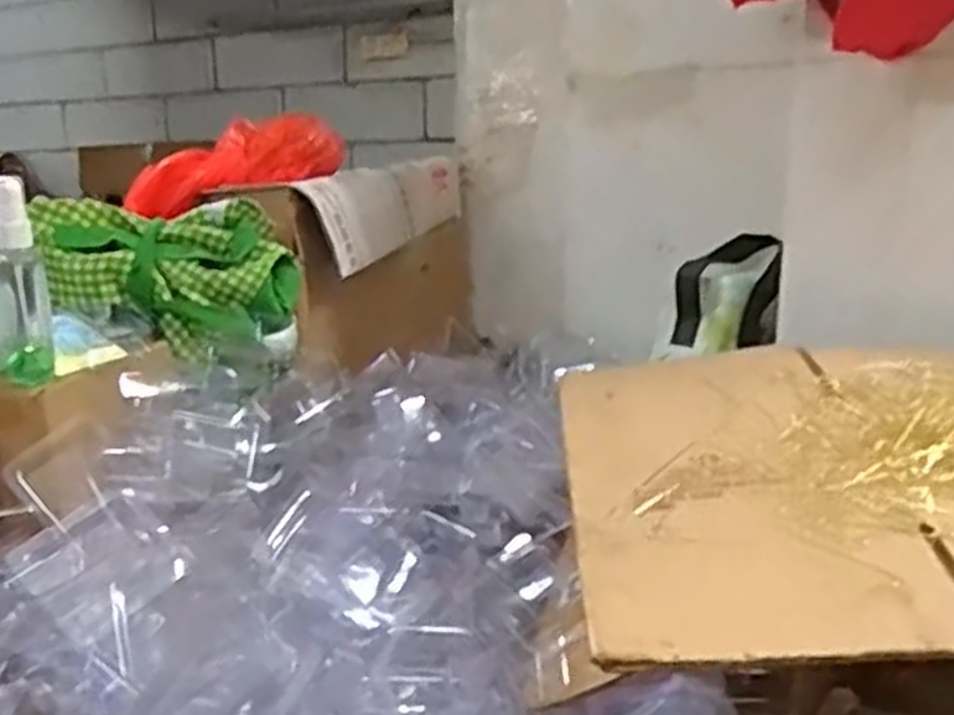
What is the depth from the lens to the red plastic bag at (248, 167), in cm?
88.0
